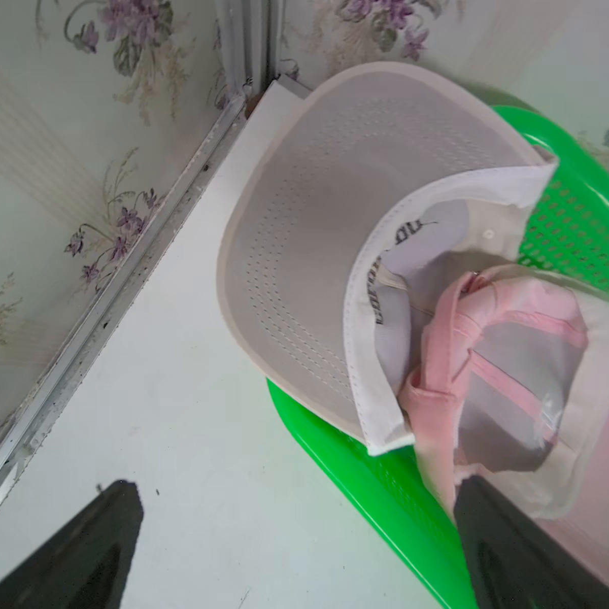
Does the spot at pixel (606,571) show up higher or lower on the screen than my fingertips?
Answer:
Lower.
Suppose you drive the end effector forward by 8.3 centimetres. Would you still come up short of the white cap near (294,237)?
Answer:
Yes.
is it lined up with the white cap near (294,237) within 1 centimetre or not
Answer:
No.
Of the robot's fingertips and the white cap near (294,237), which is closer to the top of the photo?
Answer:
The white cap near (294,237).
